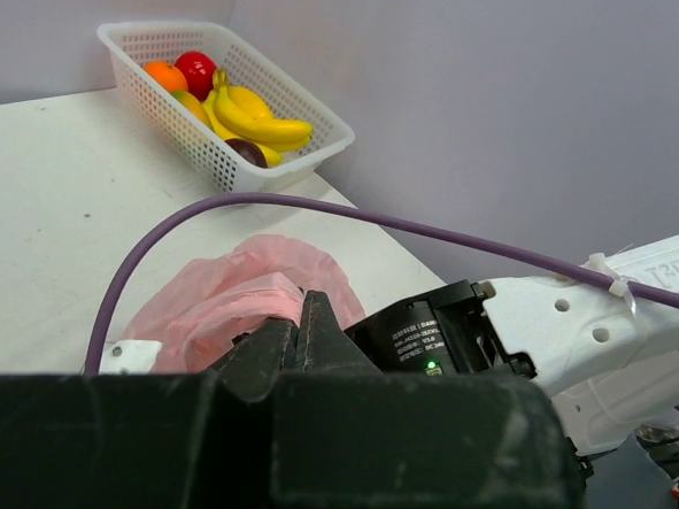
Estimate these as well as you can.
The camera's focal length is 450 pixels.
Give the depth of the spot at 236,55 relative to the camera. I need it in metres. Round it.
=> approximately 0.80 metres
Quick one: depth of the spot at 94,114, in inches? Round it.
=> approximately 25 inches
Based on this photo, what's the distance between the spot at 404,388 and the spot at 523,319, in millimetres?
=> approximately 222 millimetres
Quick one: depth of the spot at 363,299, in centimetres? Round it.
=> approximately 65 centimetres
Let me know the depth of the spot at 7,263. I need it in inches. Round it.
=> approximately 18 inches
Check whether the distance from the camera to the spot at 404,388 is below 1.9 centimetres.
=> no
